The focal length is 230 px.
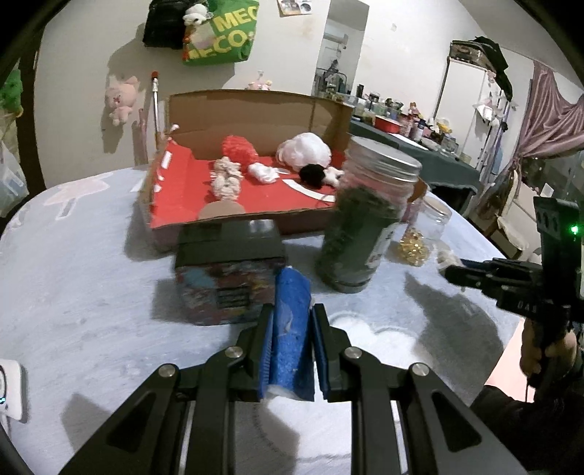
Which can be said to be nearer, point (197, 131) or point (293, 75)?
point (197, 131)

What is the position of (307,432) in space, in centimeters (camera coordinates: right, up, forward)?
(0.9, -11.2, 10.7)

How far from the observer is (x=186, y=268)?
0.113 meters

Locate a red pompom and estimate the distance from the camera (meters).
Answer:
[238,148], 0.314 meters

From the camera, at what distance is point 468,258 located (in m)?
0.285

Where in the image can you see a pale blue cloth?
(90,273)

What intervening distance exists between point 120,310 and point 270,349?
0.459ft

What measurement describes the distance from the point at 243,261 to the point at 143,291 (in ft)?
0.365

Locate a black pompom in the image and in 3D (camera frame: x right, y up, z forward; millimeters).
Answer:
(313,175), at (33, 121, 334)

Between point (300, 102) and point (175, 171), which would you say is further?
point (300, 102)

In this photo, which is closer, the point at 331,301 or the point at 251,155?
the point at 331,301

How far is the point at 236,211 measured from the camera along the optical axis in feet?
0.808

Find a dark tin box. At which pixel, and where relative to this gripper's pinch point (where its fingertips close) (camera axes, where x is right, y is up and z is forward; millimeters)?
(228, 270), offset (-36, 25, -8)

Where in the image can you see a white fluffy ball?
[305,151]

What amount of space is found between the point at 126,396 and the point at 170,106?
408mm

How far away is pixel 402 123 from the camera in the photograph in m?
1.113

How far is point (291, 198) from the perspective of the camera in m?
0.305

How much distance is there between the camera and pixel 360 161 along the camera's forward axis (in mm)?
136

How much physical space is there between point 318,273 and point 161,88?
1245mm

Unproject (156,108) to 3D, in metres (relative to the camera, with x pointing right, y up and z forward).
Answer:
(-0.661, 0.704, 0.767)

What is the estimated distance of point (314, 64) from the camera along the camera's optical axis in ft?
3.205

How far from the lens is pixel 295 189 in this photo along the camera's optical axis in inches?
12.85
